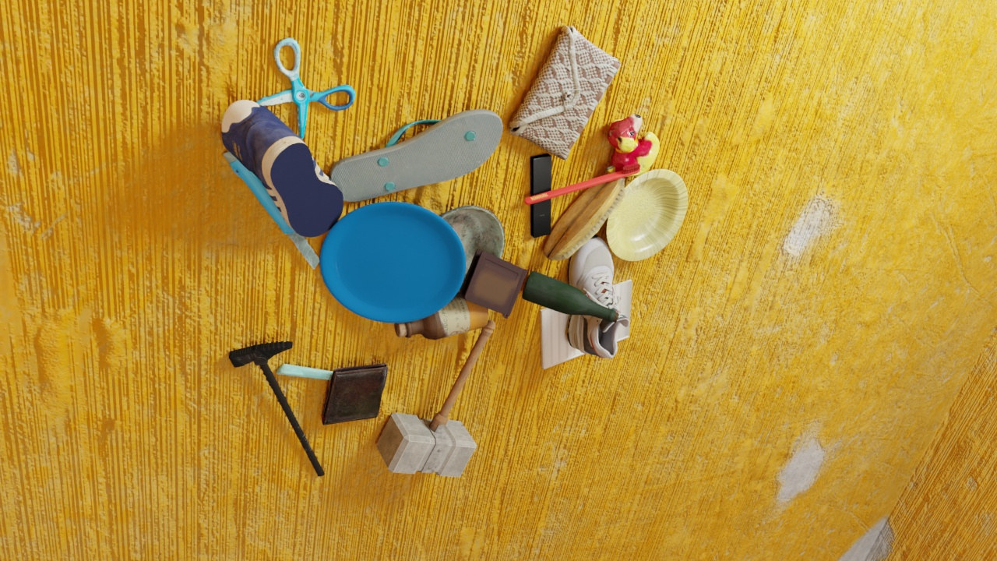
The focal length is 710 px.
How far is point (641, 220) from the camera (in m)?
1.32
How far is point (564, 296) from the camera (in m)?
1.25
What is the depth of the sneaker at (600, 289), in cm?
133.4
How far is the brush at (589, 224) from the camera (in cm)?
126.8
